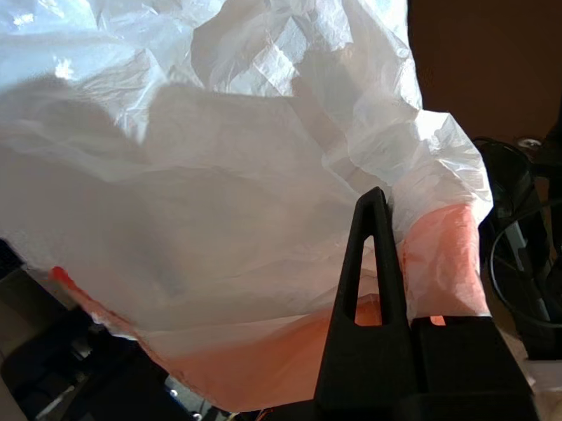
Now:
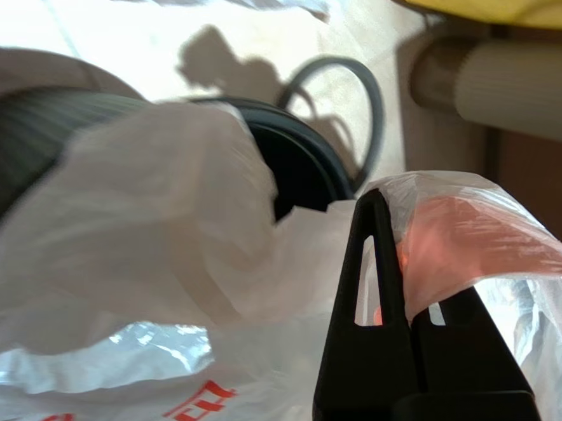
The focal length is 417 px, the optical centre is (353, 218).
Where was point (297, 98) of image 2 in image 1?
out of view
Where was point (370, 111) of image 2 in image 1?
out of view
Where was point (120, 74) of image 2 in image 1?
out of view
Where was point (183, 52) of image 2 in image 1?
out of view
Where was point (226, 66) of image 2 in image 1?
out of view
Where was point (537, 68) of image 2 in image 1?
out of view
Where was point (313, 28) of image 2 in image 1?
out of view
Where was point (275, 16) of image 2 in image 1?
out of view
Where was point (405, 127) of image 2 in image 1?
out of view
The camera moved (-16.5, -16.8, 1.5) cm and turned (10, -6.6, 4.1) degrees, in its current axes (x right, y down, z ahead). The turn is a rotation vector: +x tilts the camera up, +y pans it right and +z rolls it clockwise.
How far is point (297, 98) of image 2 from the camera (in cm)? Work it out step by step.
Same point in image 1: out of view, so can't triangulate
Depth ≈ 55.7 cm
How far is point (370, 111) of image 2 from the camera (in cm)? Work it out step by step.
Same point in image 1: out of view, so can't triangulate
Depth ≈ 66.7 cm
